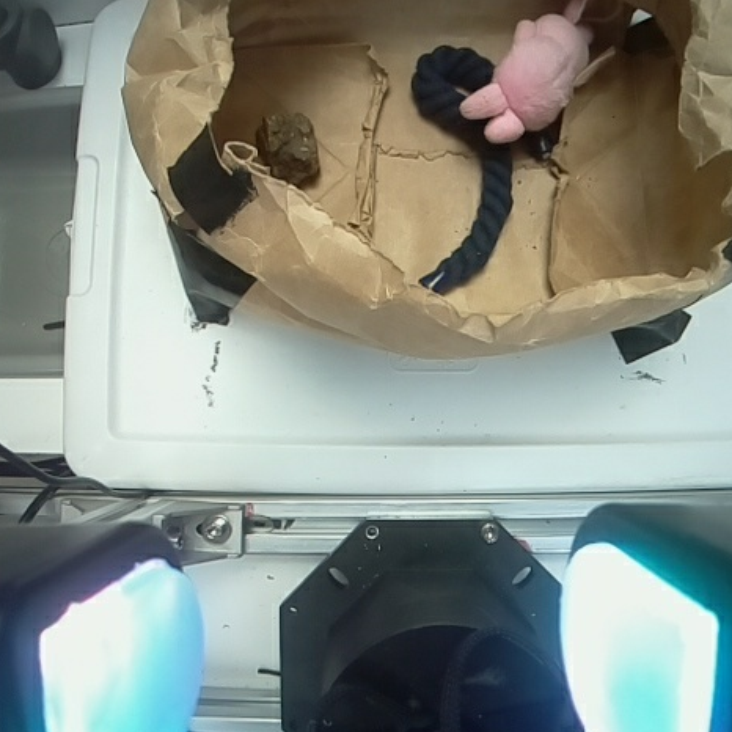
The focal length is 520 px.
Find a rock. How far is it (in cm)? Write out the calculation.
Pixel: (285, 135)
Endpoints: (259, 153), (317, 145)
Span in the image = √((317 - 259)² + (153 - 145)²) = 59 px
Real span ≈ 3.2 cm
Depth = focal length · real span / span in the image = 520 · 3.2 / 59 = 28.2 cm
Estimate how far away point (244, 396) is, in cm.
28.3
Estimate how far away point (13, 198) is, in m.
0.366
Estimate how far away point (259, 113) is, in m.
0.291
